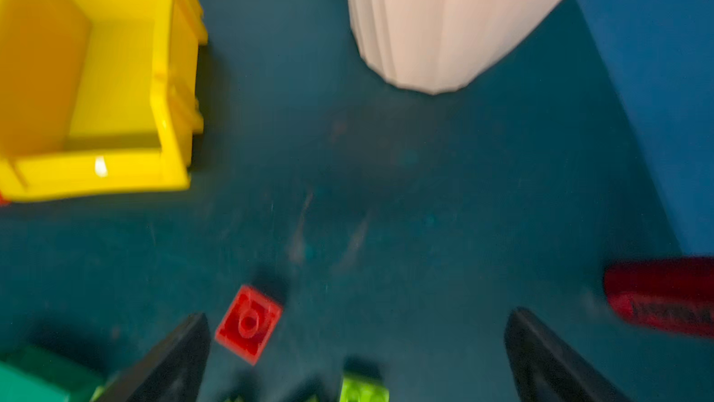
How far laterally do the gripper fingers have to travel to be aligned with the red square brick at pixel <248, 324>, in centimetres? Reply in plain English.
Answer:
The TCP must translate sideways to align with the red square brick at pixel <248, 324>, by 7.3 cm to the left.
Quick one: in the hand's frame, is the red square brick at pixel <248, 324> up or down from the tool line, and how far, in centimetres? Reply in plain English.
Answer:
The up/down offset of the red square brick at pixel <248, 324> from the tool axis, in the gripper frame, is 10.1 cm down.
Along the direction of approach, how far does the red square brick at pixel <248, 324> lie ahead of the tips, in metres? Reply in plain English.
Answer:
The remaining forward travel before the fingers are even with the red square brick at pixel <248, 324> is 0.084 m.
